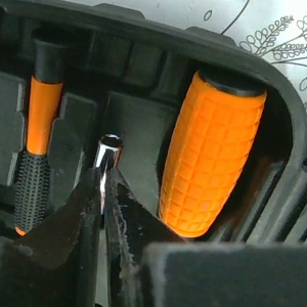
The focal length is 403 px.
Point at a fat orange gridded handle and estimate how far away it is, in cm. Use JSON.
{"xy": [212, 154], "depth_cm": 12.8}
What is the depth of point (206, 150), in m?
0.128
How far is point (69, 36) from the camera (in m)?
0.140
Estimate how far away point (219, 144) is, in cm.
12.6
